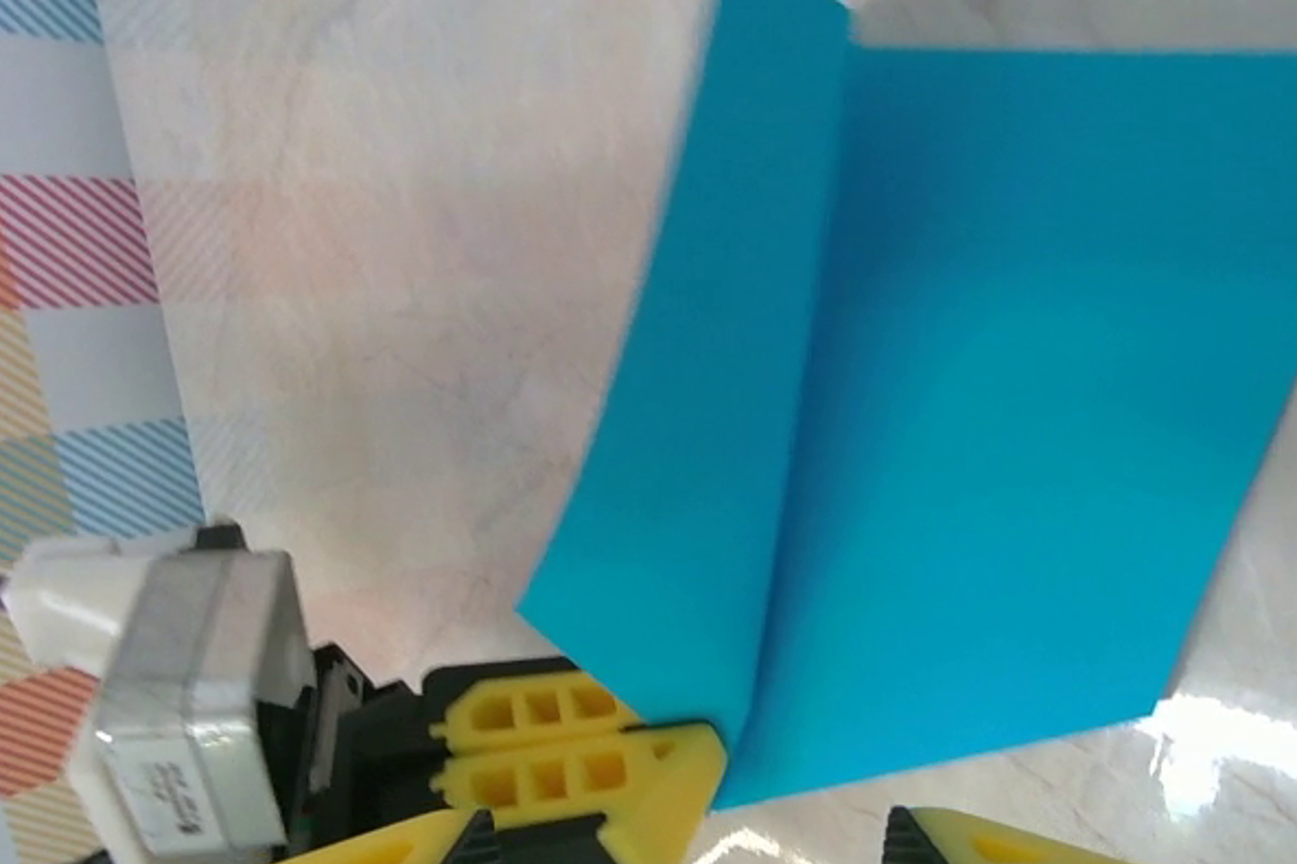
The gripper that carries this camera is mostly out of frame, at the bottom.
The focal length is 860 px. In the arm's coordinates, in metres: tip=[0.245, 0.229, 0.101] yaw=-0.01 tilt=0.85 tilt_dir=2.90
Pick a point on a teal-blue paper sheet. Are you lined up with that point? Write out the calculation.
Teal-blue paper sheet: at (980, 307)
Spot straight below the gripper: (1069, 625)
Offset right in the image ~ -0.022 m
Offset up in the image ~ 0.054 m
Image right, in the arm's axes = (cos(yaw), sin(yaw)) = (cos(-0.01), sin(-0.01)) = (1.000, -0.010)
Image up, in the arm's axes = (-sin(yaw), cos(yaw)) = (0.010, 1.000)
Move = offset right * image right + offset up * image up = -0.022 * (1.000, -0.010) + 0.054 * (0.010, 1.000) = (-0.021, 0.054) m
Target = tip + move = (0.245, 0.229) + (-0.021, 0.054) = (0.224, 0.283) m
Distance to move = sqrt((-0.021)**2 + 0.054**2) = 0.058 m
Lined up (within 0.02 m)? 0.058 >= 0.02, so no
